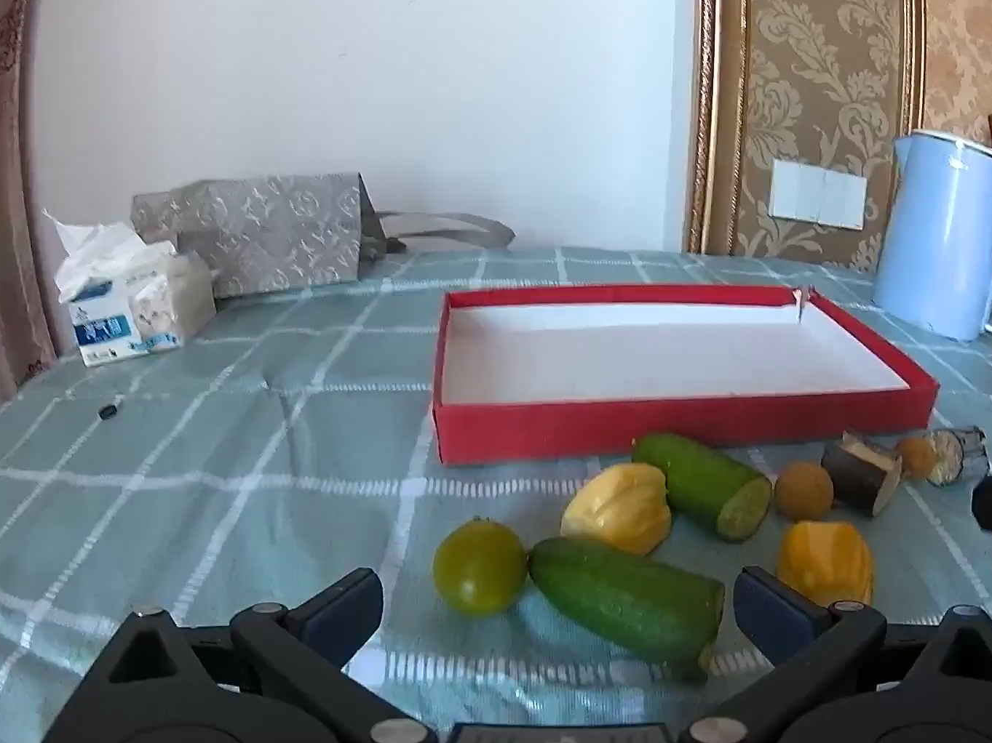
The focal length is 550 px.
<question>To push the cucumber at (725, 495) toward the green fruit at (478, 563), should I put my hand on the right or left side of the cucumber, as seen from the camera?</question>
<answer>right</answer>
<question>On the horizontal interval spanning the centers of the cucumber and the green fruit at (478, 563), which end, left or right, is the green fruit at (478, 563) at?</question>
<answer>left</answer>
